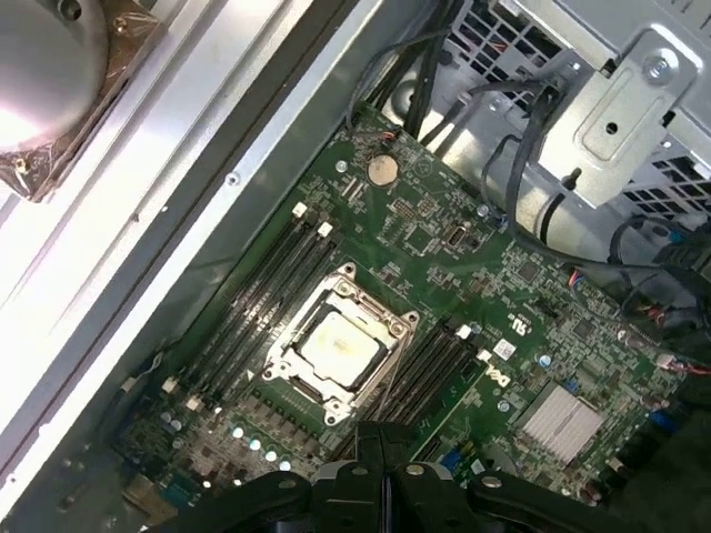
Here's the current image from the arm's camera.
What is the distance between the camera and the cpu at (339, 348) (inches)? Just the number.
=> 12.1
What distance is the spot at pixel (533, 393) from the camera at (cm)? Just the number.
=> 32.0
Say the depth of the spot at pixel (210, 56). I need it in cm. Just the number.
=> 31.7
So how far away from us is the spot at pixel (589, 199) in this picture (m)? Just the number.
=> 0.223
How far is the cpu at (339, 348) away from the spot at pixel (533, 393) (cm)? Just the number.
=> 14.7
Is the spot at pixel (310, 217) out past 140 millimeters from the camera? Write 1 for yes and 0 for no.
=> 1
